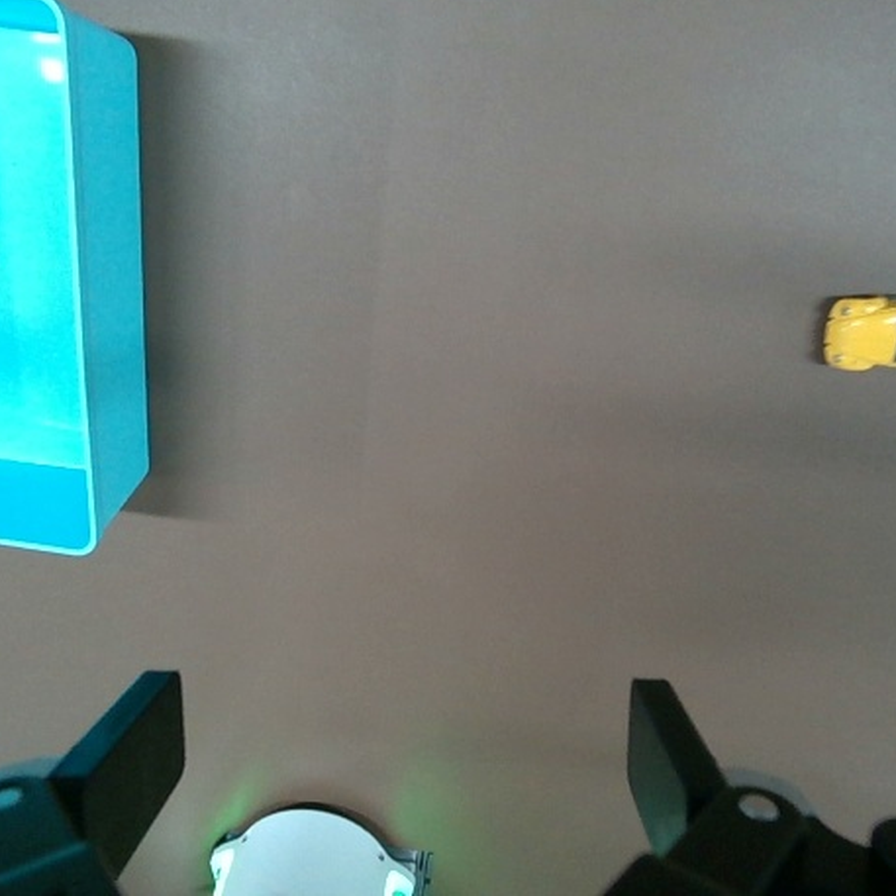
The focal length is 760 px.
the bin at pixel [108, 289] sideways distance from gripper: 20 centimetres to the left.
fingertip plane to the bin at pixel [108, 289]: 32 centimetres.
the bin at pixel [108, 289] vertical alignment error from the gripper's centerline, hand camera: 12 centimetres up.
